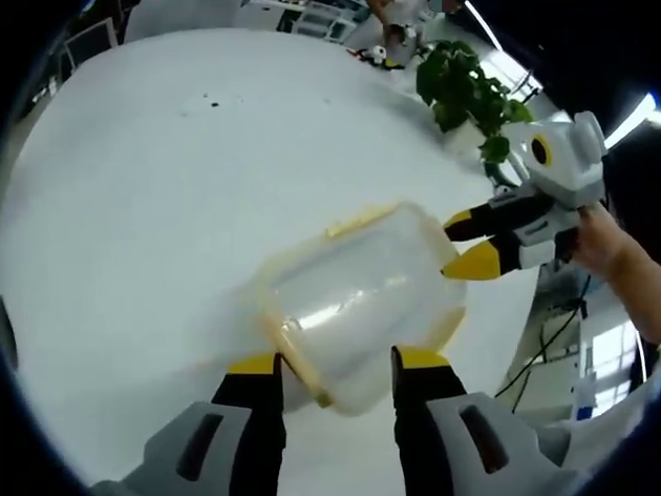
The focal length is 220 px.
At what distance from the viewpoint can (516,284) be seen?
40.3cm

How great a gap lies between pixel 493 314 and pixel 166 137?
1.859 feet

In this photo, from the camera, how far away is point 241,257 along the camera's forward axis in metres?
0.183

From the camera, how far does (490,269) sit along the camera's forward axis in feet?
0.449

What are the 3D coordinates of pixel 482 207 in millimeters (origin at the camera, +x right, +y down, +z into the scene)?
(156, -42, 189)

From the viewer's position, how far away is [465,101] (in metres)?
0.379

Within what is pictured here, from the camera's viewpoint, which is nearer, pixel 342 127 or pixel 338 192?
pixel 338 192

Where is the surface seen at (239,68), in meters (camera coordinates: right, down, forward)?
(-0.183, -0.352, 0.306)

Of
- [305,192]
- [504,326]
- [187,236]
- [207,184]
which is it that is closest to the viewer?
[187,236]

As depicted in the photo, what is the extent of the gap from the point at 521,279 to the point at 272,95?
71.9cm

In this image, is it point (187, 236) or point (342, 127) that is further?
point (342, 127)

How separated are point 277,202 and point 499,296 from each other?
1.415 ft

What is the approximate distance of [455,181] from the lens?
1.440 feet

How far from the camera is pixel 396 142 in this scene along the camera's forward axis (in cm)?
38.5

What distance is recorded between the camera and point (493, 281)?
348 millimetres

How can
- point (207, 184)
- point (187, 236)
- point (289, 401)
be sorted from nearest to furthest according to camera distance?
point (289, 401) < point (187, 236) < point (207, 184)

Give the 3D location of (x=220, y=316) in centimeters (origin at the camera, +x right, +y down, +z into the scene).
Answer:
(-8.7, 5.4, 15.6)

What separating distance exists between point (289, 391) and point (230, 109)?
13.51 inches

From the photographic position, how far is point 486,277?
13.9 centimetres

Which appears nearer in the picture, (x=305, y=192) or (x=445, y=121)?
(x=305, y=192)

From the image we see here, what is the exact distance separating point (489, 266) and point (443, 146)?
19.91 inches

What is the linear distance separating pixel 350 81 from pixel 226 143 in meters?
0.421

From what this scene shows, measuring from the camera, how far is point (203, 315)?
0.492 ft
